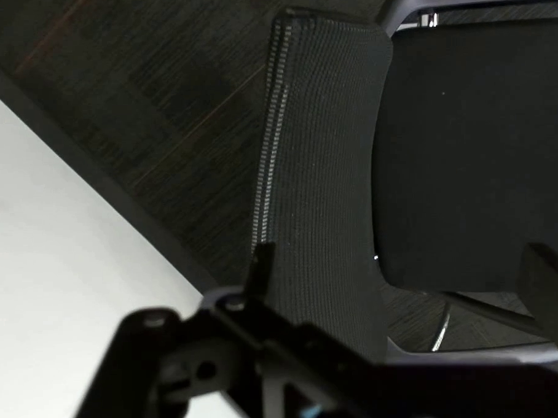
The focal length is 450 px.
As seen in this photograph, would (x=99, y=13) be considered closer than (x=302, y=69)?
No

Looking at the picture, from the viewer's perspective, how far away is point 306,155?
1.165 feet

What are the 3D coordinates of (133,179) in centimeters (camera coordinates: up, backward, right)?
(8.7, -136.8, -42.6)

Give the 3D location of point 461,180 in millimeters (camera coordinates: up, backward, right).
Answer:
(51, -768, 319)

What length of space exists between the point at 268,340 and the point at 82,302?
1078 millimetres

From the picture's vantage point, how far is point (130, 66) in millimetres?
1252

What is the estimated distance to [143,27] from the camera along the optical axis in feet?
3.979

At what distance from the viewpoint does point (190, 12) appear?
1185mm

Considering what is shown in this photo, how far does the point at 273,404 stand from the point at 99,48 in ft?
4.355

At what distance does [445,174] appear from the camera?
769 millimetres

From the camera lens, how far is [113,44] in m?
1.238

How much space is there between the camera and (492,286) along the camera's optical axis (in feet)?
2.709

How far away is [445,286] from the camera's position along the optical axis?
83.9 centimetres

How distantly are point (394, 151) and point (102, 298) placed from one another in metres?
0.778

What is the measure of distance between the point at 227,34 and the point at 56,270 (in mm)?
711

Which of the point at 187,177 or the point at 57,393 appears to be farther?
the point at 187,177

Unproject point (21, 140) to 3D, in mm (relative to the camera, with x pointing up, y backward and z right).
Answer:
(178, -1235, -670)

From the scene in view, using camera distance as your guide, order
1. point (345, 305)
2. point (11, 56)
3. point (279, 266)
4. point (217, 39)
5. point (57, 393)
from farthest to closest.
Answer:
point (11, 56)
point (217, 39)
point (57, 393)
point (345, 305)
point (279, 266)

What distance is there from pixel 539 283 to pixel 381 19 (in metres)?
0.481

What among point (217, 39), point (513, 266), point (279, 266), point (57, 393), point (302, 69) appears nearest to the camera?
point (302, 69)

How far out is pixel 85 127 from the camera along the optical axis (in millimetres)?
1330

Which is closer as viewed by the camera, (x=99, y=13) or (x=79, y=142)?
(x=99, y=13)

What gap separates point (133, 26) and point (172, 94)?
0.193m
